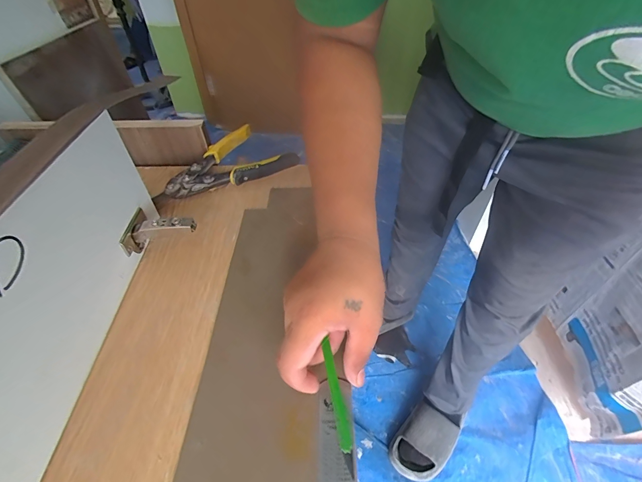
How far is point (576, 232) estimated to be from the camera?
1.371ft

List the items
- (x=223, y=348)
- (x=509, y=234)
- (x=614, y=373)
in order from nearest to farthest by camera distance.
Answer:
(x=223, y=348)
(x=509, y=234)
(x=614, y=373)

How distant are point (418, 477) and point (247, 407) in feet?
2.123

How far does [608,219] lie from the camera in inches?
15.46

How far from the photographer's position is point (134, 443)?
258mm

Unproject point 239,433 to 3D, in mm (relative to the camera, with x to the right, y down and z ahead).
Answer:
(-67, 158, 263)

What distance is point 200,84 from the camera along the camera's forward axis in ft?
5.574

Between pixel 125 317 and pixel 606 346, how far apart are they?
975mm

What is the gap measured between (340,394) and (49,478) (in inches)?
8.95

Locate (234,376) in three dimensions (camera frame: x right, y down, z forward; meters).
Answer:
(-0.079, 0.124, 0.294)

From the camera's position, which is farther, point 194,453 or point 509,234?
point 509,234

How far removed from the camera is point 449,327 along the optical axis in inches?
40.24

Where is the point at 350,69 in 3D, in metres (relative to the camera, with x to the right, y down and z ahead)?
(0.029, -0.170, 0.313)

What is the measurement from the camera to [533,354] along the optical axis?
3.148 ft

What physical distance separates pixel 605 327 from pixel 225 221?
899 mm

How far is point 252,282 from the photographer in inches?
13.98

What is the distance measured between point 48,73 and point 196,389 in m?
0.728

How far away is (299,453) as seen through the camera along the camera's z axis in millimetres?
248

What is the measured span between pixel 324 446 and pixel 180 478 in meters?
0.109

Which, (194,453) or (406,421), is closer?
(194,453)

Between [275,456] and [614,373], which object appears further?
[614,373]

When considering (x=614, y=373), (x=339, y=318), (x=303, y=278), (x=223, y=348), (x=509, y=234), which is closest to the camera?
(x=339, y=318)

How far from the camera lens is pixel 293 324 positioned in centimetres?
24.1
